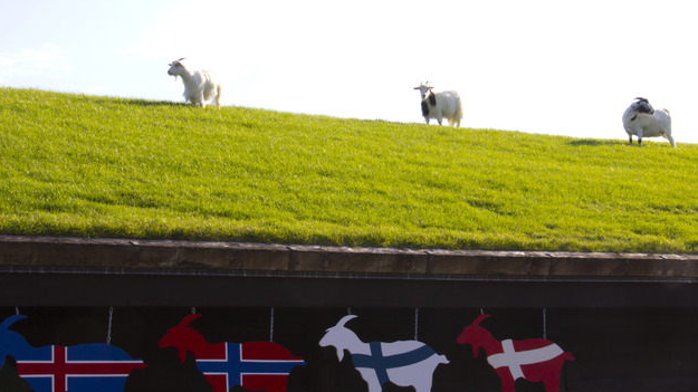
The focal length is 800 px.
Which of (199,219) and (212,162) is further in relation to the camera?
(212,162)

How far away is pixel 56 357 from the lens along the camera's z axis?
533 centimetres

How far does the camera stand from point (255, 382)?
18.9 ft

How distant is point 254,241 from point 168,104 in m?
9.29

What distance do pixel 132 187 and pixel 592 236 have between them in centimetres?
477

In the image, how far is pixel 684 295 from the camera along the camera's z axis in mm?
6692

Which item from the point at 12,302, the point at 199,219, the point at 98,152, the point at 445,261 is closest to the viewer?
the point at 12,302

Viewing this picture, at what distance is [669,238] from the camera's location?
28.3 feet

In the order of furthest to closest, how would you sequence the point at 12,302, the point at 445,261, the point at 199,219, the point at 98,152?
1. the point at 98,152
2. the point at 199,219
3. the point at 445,261
4. the point at 12,302

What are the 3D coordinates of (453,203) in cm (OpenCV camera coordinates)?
(123, 9, 941)

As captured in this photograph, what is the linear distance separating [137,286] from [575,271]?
3.35m

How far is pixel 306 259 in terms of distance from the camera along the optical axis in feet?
18.8

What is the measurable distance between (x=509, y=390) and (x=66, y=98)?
10353 millimetres

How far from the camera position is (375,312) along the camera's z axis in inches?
258

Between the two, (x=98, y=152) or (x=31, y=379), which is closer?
(x=31, y=379)

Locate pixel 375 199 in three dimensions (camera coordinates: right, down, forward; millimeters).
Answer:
(299, 38, 8957)

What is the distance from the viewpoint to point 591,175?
1236 centimetres

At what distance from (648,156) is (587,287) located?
10018 mm

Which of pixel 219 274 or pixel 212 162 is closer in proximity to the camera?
pixel 219 274

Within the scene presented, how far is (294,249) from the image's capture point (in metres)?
5.69

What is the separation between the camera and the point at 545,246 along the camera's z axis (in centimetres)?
768

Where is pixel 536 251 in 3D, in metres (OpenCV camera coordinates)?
(1.63, 0.49, 6.96)

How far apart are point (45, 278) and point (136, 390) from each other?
1179 mm
